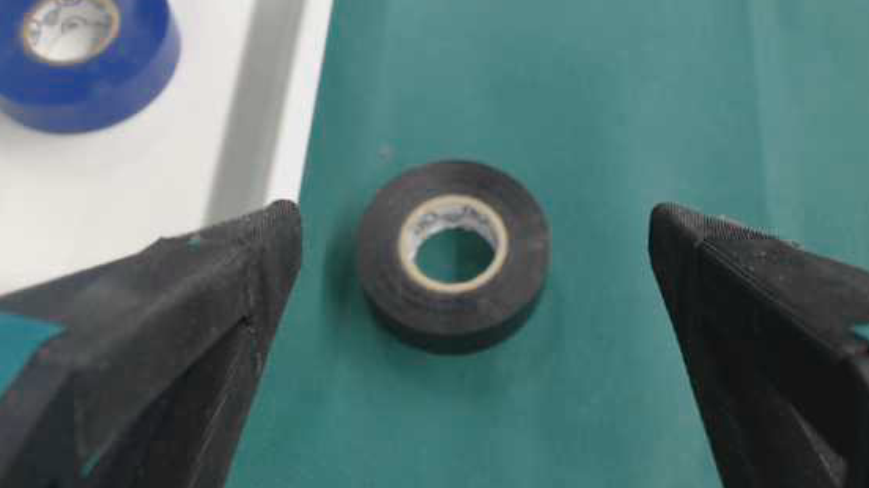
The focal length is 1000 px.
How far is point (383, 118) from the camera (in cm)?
38.6
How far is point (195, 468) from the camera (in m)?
0.13
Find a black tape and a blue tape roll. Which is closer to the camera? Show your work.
Black tape: pixel (447, 318), depth ≈ 32.5 cm
Blue tape roll: pixel (76, 38), depth ≈ 40.1 cm
Depths: 32.5 < 40.1
Closer to the camera: black tape
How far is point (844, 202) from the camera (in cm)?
36.6
